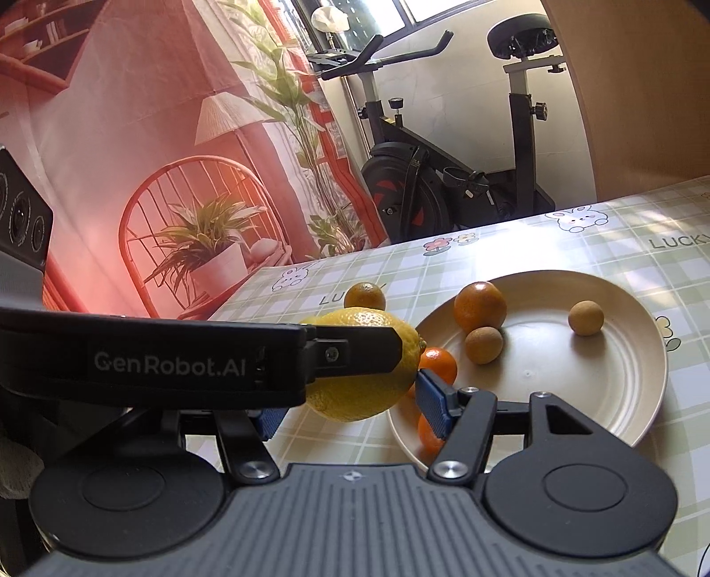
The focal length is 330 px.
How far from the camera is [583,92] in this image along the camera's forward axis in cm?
36.5

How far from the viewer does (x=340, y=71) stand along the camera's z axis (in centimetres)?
85.8

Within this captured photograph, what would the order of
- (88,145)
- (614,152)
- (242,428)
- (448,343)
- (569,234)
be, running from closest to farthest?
(242,428), (448,343), (569,234), (614,152), (88,145)

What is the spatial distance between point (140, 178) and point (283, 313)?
48.6cm

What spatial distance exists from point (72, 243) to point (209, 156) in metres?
0.389

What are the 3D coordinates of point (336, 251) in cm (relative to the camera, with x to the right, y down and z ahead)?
(-5.1, -13.1, 106.7)

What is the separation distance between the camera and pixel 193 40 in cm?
64.4

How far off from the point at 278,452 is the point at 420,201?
1.132 meters

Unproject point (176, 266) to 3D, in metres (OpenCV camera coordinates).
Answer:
(-0.395, -0.059, 0.673)

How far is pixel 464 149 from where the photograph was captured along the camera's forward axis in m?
1.258

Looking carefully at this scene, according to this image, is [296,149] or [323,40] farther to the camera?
[323,40]

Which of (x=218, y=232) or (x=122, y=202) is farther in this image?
(x=218, y=232)

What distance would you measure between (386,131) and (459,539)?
1.278 m

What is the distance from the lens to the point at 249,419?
7.7cm

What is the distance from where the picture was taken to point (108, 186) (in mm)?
542

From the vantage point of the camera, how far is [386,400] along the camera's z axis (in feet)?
0.405

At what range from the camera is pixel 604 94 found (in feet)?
1.110

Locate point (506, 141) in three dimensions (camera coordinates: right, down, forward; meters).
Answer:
(0.612, -0.595, 1.109)

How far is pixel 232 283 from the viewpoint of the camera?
2.473ft

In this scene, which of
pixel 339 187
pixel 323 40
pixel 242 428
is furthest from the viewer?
pixel 323 40

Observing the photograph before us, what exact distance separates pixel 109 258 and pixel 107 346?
69.1cm

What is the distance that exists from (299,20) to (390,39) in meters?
0.575

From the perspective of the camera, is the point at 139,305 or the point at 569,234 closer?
the point at 569,234
